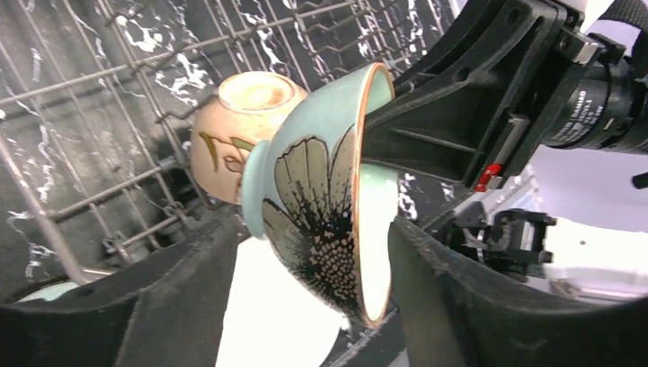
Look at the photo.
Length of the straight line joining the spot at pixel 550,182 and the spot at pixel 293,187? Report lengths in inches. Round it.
30
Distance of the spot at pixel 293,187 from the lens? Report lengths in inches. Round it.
6
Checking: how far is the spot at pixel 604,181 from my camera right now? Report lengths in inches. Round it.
27
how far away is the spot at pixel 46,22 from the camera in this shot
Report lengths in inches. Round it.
12
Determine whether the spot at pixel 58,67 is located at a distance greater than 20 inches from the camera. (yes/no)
no
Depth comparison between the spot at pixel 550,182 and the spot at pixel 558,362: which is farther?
spot at pixel 550,182
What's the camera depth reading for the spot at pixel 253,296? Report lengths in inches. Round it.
11
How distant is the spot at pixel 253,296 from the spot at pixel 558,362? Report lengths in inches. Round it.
10
